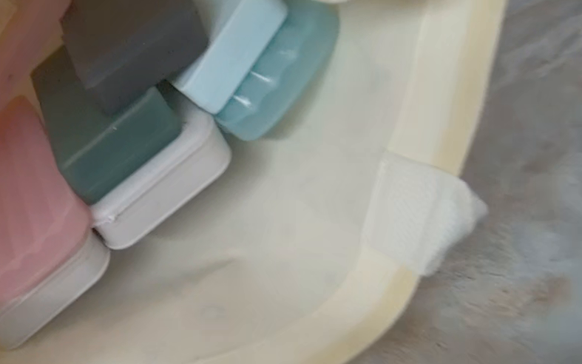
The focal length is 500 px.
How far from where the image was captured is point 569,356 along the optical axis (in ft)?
0.762

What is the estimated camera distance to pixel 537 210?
10.59 inches

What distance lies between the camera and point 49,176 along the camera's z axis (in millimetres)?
213

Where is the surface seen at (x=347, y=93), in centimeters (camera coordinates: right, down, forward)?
(1.8, -3.0, 21.1)

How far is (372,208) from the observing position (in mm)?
204

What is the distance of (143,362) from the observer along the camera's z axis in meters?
0.183

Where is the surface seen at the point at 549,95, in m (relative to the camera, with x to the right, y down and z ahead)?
(0.114, -0.036, 0.299)

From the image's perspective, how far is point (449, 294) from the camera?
0.260m

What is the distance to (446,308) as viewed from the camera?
0.257m

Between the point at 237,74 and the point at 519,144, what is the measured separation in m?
0.150

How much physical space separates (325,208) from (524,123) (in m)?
0.126

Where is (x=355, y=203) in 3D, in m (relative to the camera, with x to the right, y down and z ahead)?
(0.021, 0.009, 0.208)

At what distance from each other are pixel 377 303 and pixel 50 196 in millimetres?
138

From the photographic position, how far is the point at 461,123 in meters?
0.187

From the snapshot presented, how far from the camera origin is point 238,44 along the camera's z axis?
0.668 feet
